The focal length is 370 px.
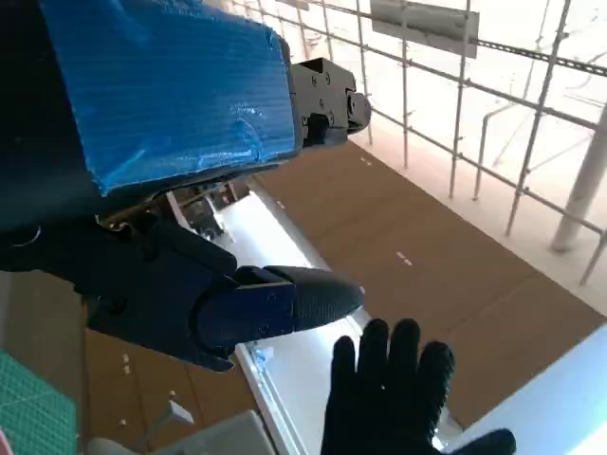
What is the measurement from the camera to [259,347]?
1996mm

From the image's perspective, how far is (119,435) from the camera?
1.565 m

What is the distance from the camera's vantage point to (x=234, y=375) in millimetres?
1689

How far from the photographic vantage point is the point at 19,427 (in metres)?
0.406

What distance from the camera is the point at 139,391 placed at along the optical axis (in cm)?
170.2

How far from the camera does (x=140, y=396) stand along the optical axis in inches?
66.21

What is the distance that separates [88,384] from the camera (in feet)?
5.839

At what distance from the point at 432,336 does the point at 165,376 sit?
1236mm

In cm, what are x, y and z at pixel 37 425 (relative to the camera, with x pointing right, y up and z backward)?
(-31.2, -23.0, -43.4)

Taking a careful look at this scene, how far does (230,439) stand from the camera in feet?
4.124

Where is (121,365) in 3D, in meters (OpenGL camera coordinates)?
(-0.890, -0.669, -1.821)

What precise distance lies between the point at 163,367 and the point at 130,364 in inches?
7.28

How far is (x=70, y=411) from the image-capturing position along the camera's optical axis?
510mm

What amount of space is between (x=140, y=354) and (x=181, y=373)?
0.887 feet

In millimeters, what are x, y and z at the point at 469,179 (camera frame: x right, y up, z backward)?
(1316, 397, -2924)
